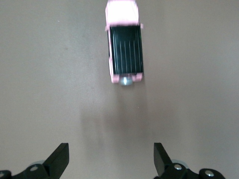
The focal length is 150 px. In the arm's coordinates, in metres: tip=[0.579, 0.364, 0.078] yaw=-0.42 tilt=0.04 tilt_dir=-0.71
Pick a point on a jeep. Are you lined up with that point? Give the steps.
Jeep: at (125, 56)
Going straight down, the gripper lands at: (112, 122)
Gap right in the image ~ 0.022 m
Gap up in the image ~ 0.107 m
Image right, in the arm's axes = (cos(yaw), sin(yaw)) = (cos(-0.42), sin(-0.42)) = (0.913, -0.408)
Image up, in the arm's axes = (-sin(yaw), cos(yaw)) = (0.408, 0.913)
Move = gap right * image right + gap up * image up = 0.022 * (0.913, -0.408) + 0.107 * (0.408, 0.913) = (0.064, 0.089) m
Goal = tip + move = (0.579, 0.364) + (0.064, 0.089) = (0.643, 0.453) m
Distance to move = sqrt(0.064**2 + 0.089**2) = 0.110 m
Lined up (within 0.02 m)? 0.110 >= 0.02, so no
